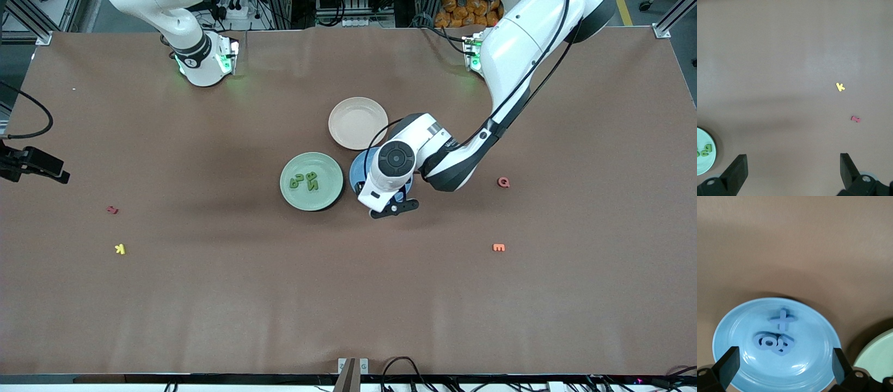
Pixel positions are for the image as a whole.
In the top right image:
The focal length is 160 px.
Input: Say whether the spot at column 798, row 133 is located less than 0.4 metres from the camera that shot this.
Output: nope
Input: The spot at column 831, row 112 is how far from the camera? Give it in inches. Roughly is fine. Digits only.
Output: 23
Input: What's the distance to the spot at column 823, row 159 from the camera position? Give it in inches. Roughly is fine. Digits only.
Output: 24
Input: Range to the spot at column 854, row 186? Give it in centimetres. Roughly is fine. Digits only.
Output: 10
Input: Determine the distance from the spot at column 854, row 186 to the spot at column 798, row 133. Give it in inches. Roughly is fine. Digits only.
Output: 21
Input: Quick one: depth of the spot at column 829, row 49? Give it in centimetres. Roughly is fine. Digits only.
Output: 57
